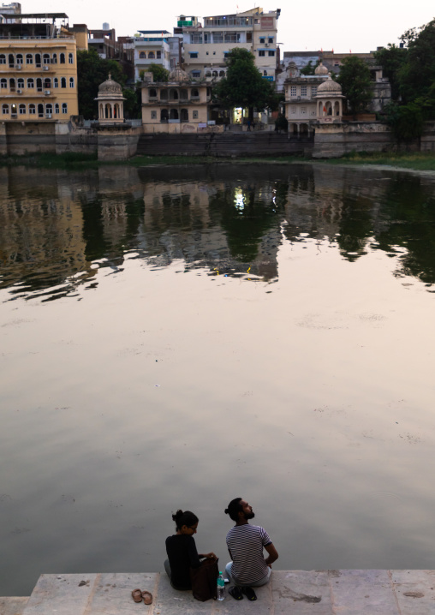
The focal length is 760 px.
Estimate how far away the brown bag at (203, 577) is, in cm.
650.4
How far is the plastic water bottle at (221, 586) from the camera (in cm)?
651.6
